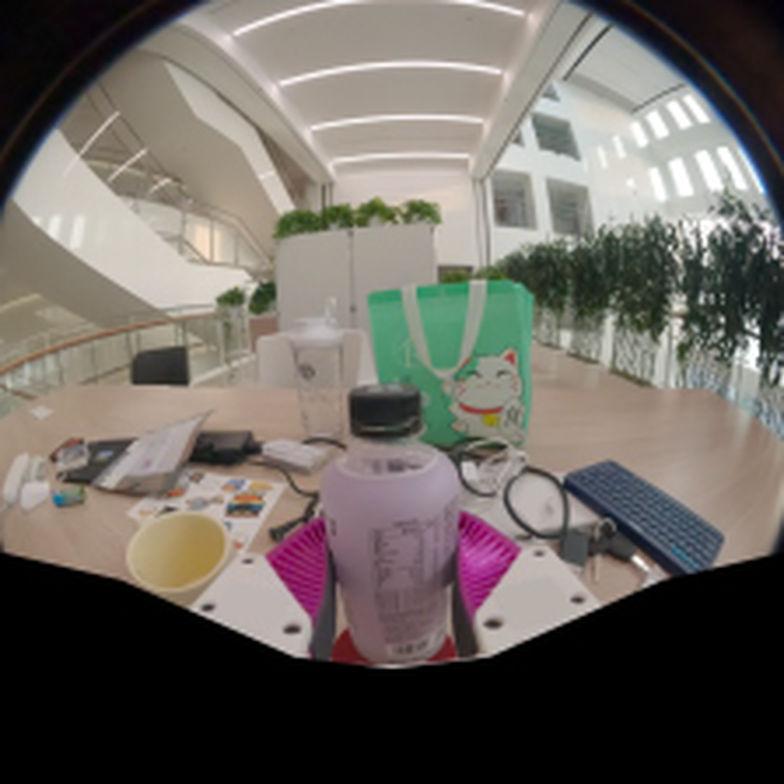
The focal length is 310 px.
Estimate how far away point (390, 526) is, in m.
0.089
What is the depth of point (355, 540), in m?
0.092
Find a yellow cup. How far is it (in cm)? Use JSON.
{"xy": [173, 551], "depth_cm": 17.3}
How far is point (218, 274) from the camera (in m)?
4.461
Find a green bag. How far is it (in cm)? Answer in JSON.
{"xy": [456, 351], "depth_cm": 44.6}
